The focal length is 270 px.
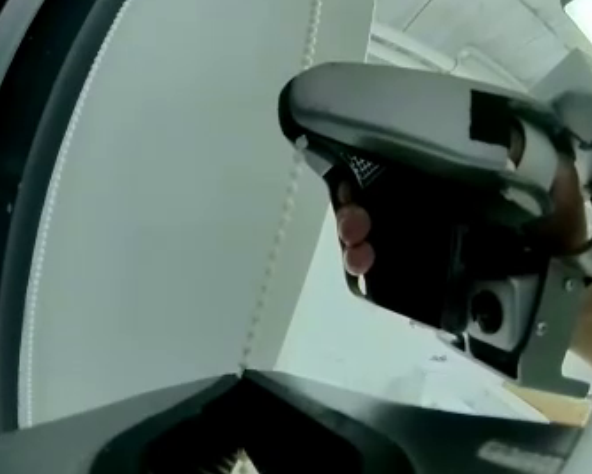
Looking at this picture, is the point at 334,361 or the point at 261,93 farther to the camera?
the point at 334,361

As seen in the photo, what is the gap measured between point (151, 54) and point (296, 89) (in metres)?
0.184

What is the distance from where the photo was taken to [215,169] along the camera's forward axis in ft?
0.639

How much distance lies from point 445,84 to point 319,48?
0.581 feet

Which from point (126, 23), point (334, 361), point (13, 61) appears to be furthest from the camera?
point (334, 361)

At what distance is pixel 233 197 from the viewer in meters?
0.198

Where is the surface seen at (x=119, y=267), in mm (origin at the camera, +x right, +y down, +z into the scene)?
(-137, 23, 178)

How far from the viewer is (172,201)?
188mm

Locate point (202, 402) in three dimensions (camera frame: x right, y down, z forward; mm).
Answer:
(-28, 55, 75)

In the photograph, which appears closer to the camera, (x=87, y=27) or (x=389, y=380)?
(x=87, y=27)

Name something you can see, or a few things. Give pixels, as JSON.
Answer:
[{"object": "chain", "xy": [282, 222]}]

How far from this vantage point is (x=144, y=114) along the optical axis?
0.181 m

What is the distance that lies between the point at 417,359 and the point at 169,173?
2.162 meters

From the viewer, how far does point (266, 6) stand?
0.665ft

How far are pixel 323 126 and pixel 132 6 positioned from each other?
9.82 inches

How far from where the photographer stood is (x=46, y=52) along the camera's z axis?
12.6 cm

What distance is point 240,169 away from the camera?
199mm

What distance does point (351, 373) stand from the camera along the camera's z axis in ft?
5.697
